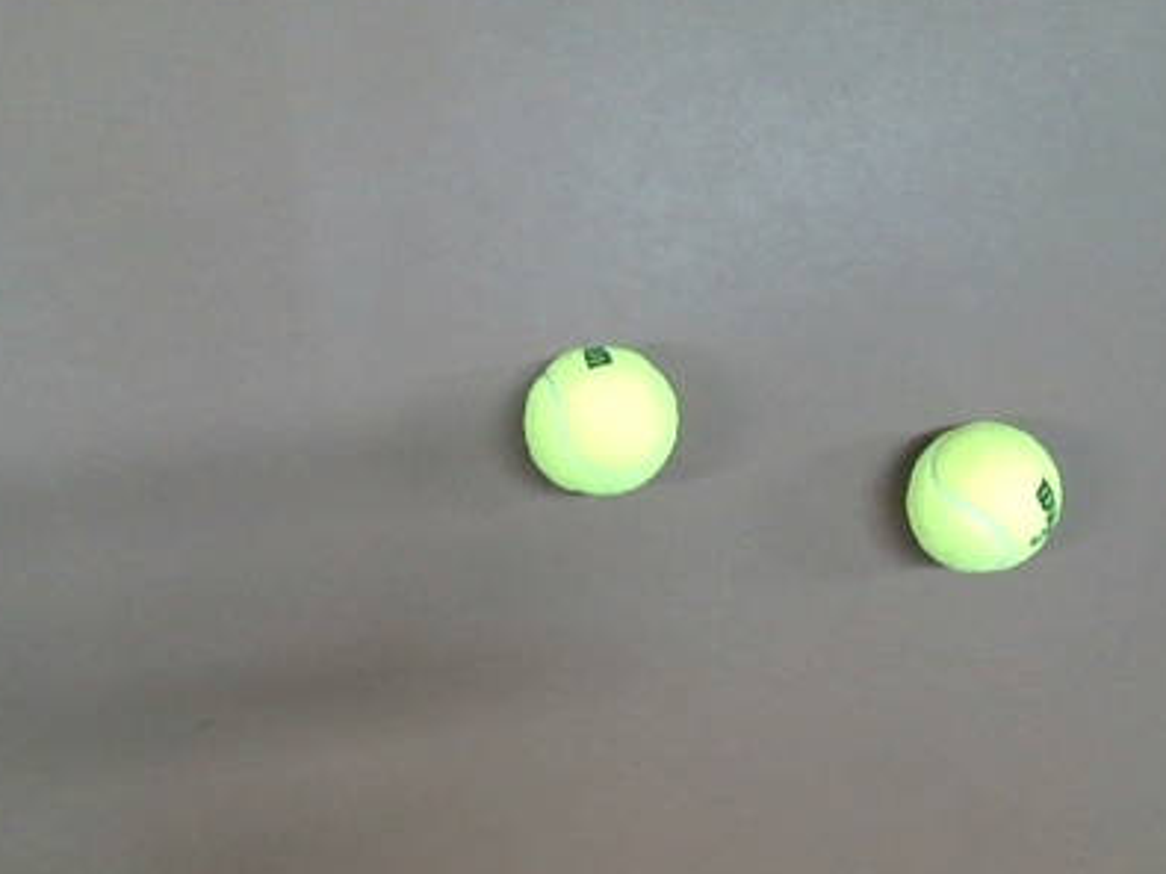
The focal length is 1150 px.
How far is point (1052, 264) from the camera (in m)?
0.528
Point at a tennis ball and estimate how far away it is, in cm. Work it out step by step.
Position in the image: (987, 485)
Edges: (907, 497), (1061, 497)
Size in pixels = 1061 - 907 = 154 px
Real size ≈ 6.5 cm
Distance from the camera = focal length * real size / size in pixels = 1150 * 6.5 / 154 = 48.5 cm
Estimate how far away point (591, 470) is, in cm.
49.6
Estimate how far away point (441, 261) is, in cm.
52.3
